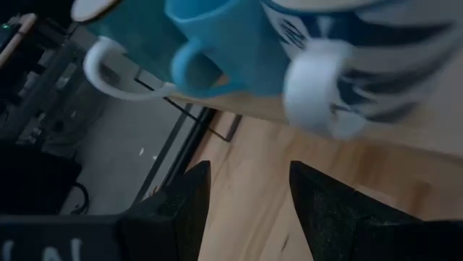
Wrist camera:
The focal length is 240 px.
In an upside-down mirrored copy of this picture, flipped only top to bottom, which half holds the white-and-blue patterned mug located at [362, 65]: left or right?
=> Right
Which side edge of the image is the white-and-blue patterned mug located at [362, 65] not nearer to than the blue mug located at [225, 43], left or right?
=> Left
If a ripple spread out evenly in all directions from the camera, which object would it pass second, the blue mug located at [225, 43] or the white-and-blue patterned mug located at [362, 65]?
=> The blue mug
